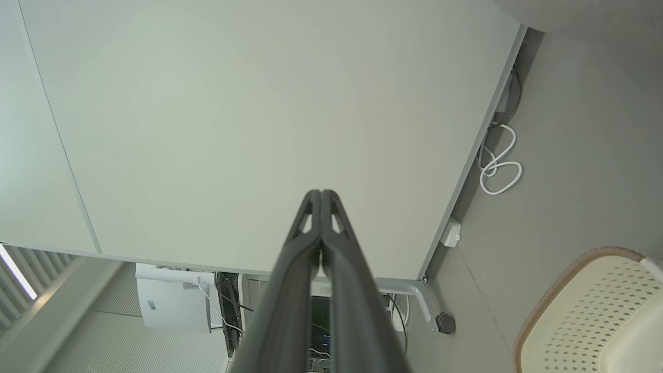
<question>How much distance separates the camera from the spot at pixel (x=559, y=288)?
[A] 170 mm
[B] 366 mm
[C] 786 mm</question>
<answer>[B] 366 mm</answer>
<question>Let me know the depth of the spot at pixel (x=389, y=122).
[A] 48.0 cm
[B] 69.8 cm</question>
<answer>[B] 69.8 cm</answer>
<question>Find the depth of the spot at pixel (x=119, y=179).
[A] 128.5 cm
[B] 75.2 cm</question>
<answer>[B] 75.2 cm</answer>
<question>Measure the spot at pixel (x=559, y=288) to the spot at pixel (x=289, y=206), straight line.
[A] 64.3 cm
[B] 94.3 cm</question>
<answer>[A] 64.3 cm</answer>
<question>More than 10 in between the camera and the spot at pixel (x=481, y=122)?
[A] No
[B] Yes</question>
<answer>[B] Yes</answer>
